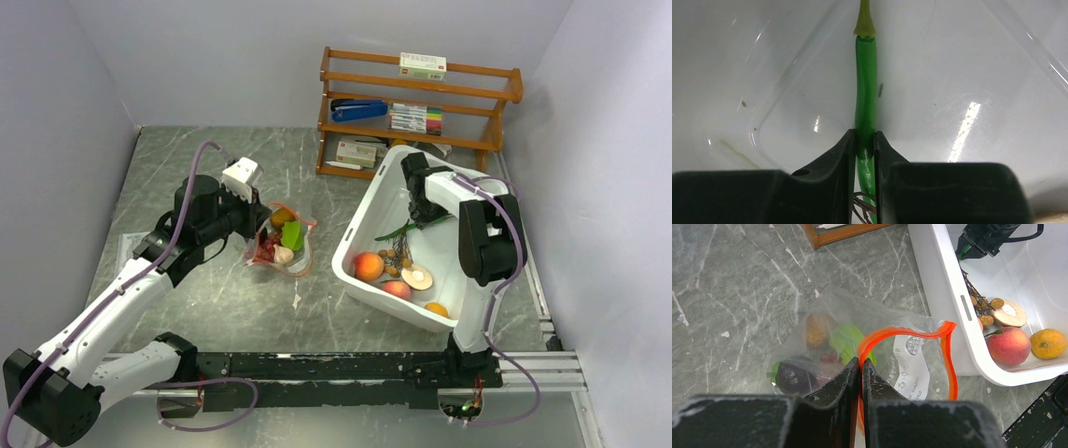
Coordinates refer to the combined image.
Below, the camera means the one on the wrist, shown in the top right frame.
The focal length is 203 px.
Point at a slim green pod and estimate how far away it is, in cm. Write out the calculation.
Position in the image: (865, 84)
Edge pixels: (856, 99), (876, 98)
Span in pixels = sqrt((876 - 856)^2 + (99 - 98)^2) = 20 px
Physical span: about 1.3 cm
Depth = focal length * physical span / span in pixels = 203 * 1.3 / 20 = 13.2 cm
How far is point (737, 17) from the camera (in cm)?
12.5
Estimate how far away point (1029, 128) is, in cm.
13.4
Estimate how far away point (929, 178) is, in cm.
3.2
